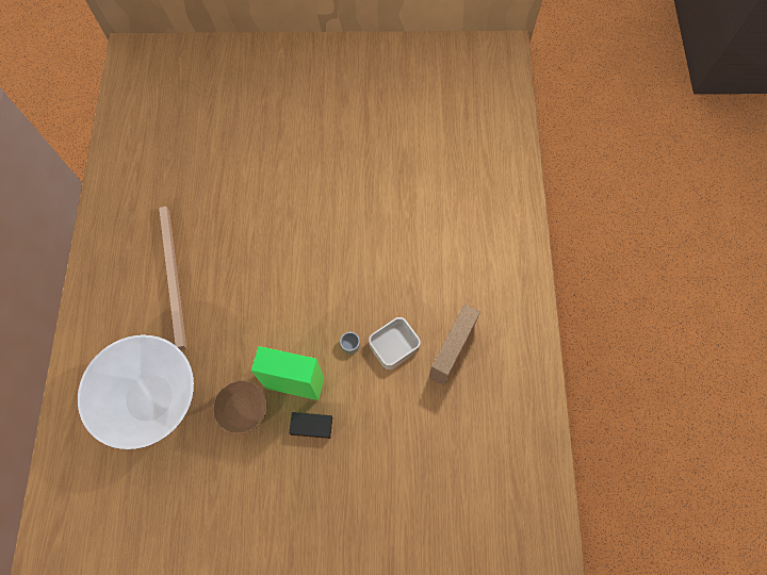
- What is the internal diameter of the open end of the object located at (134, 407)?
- roughly 6.5 in
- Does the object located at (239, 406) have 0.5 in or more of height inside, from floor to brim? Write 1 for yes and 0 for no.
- 1
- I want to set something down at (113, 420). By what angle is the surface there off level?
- roughly 47 deg
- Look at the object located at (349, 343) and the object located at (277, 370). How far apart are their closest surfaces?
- roughly 2.0 in
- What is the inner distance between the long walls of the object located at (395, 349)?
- roughly 2.2 in
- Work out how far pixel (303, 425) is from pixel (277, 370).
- roughly 4.8 in
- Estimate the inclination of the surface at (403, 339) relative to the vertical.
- roughly 90 deg
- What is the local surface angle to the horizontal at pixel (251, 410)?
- roughly 0 deg
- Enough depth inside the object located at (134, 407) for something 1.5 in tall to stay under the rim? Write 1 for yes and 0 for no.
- 1
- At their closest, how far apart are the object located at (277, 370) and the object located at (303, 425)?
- roughly 1.0 in
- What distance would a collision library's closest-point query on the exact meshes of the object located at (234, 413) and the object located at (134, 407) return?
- roughly 1.5 in
